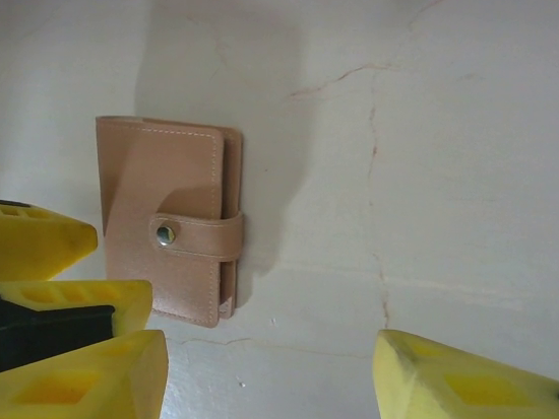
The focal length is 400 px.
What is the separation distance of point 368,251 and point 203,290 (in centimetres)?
8.4

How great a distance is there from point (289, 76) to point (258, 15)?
3.0cm

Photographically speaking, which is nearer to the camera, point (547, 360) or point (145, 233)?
point (547, 360)

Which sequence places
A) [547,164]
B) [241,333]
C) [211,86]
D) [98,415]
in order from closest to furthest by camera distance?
[98,415] < [547,164] < [211,86] < [241,333]

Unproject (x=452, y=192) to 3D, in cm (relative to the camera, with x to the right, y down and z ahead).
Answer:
(7.1, -0.7, 16.5)

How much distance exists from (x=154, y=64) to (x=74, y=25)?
0.182 feet

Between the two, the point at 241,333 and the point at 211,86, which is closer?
the point at 211,86

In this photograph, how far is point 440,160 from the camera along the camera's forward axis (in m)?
0.16

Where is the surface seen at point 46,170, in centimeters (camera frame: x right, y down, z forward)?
(-14.6, -2.4, 24.4)

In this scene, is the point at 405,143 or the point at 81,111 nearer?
the point at 405,143

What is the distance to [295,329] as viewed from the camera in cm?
20.8

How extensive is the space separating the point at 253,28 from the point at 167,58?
0.157 ft

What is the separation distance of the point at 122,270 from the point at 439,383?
0.608ft

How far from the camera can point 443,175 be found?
0.539 feet

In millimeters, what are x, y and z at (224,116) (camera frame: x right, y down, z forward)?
(-27, -45, 192)

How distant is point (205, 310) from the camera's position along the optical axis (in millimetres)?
207

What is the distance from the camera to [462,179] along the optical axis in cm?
16.2

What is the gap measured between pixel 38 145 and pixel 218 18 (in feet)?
0.47

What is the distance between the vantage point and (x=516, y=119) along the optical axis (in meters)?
0.15

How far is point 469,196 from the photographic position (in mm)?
163

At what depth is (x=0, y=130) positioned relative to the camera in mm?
249

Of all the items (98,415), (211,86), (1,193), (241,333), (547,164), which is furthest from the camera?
(1,193)

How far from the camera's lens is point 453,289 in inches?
6.87
